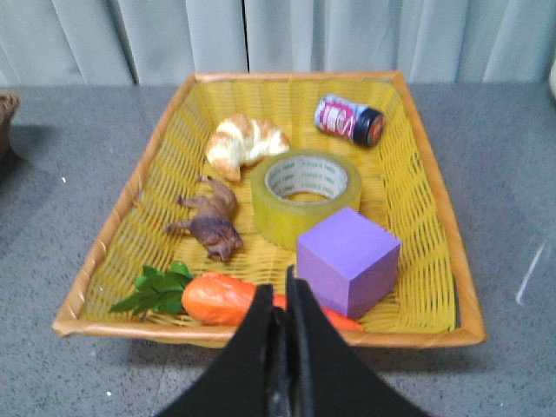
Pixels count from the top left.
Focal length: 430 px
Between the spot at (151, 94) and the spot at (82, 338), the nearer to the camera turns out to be the spot at (82, 338).
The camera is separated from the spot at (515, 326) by 35.8 centimetres.
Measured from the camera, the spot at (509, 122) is 59.5 centimetres away.
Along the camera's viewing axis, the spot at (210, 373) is 7.3 centimetres out.
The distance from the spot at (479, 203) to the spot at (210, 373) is 46.2 centimetres.
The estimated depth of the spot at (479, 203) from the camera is 47.1 centimetres.
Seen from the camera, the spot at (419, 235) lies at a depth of 38.0 centimetres.
